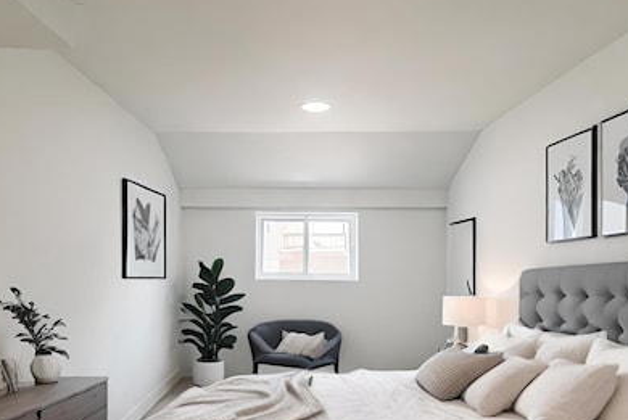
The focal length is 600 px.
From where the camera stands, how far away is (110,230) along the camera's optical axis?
451 cm

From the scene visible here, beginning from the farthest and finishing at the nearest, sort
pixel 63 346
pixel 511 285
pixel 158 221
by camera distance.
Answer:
pixel 158 221 > pixel 511 285 > pixel 63 346

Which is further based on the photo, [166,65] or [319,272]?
[319,272]

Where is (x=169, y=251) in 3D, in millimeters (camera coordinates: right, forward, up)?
(-1509, 6150, -442)

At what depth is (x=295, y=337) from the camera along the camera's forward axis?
6.15 meters

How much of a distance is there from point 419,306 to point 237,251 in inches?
84.2

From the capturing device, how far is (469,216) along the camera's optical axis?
582 centimetres

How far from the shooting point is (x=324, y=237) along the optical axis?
22.6 feet

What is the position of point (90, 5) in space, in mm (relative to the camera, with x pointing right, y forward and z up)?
(-1074, 2909, 977)

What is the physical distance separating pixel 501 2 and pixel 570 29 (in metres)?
0.56

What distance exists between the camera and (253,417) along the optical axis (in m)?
2.55

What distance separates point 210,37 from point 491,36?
1526 millimetres

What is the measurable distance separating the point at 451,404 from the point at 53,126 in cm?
283

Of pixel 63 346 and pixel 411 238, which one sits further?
pixel 411 238

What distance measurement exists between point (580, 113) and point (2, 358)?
11.8ft

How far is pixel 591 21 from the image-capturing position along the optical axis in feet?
10.3

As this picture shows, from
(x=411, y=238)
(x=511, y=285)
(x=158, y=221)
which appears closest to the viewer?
(x=511, y=285)

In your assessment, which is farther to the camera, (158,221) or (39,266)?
(158,221)

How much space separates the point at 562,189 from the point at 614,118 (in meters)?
0.63

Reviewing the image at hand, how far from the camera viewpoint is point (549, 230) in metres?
4.01

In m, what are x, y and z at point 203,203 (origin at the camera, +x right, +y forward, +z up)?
(-1.24, 6.67, 0.07)

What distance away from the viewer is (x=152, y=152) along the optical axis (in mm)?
5604

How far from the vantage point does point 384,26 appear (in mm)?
3175
